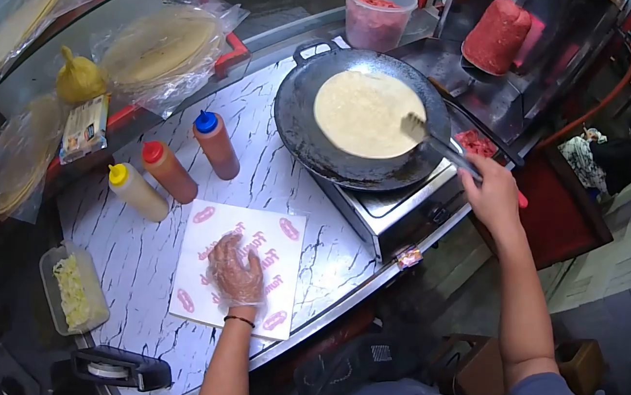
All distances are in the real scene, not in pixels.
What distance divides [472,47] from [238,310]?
30.28 inches

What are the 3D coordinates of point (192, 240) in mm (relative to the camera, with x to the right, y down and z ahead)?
(-262, 94, 595)

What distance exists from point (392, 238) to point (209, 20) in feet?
1.659

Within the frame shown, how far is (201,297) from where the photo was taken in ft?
1.798

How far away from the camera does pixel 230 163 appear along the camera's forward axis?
0.586 metres

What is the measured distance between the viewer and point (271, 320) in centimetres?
53.6

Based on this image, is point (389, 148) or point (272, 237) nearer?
point (389, 148)

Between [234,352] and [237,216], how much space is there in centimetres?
28.0

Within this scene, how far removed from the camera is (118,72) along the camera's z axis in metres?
0.381

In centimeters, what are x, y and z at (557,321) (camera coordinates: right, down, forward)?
(141.9, 77.5, 122.6)

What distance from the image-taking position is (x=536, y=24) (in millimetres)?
507

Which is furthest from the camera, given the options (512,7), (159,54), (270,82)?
(270,82)

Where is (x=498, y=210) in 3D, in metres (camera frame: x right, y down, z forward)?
(0.263, 0.022, 0.374)

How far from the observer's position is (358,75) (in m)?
0.585

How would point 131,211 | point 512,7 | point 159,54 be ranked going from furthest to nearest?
point 131,211 > point 512,7 > point 159,54

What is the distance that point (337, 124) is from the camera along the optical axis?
0.537 meters

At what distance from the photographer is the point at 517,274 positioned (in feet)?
1.134

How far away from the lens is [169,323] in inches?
20.79

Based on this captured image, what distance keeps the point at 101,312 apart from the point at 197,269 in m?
0.281

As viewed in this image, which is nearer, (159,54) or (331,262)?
(159,54)

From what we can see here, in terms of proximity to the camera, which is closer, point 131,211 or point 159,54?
point 159,54

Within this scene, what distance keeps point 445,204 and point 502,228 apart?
18.9cm

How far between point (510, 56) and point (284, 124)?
0.553m
